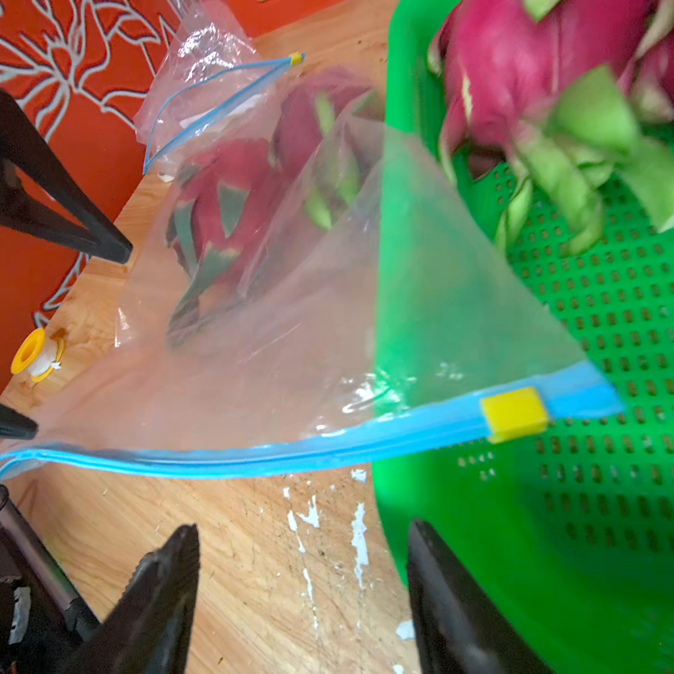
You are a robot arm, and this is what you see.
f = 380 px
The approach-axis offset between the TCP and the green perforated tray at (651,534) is 3.9 centimeters.
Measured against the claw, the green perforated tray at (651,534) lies right.
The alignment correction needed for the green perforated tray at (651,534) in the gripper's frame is 13.7 centimeters to the right and 4.8 centimeters down.
